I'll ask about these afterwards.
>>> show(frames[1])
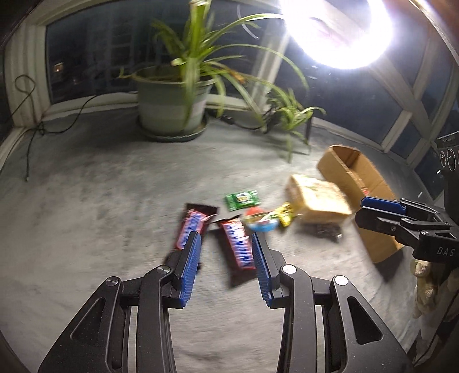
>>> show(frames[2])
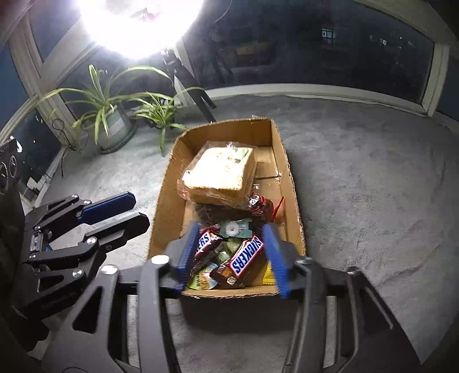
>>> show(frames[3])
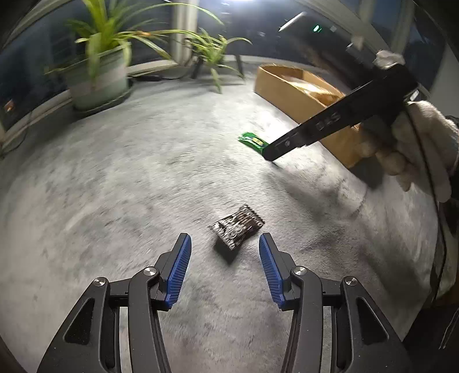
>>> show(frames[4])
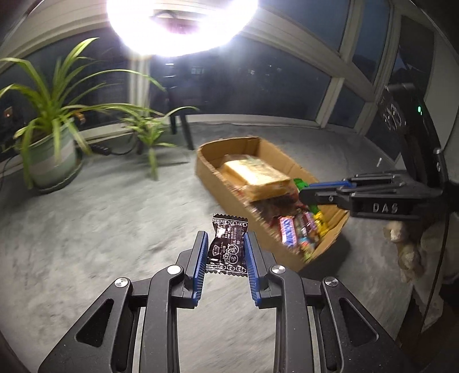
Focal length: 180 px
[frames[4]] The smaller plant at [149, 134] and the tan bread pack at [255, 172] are 0.203 m apart.
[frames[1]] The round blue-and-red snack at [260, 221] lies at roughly 0.213 m from the camera.
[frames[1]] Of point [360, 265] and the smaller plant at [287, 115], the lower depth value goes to point [360, 265].
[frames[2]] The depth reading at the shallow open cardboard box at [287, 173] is 0.221 m.
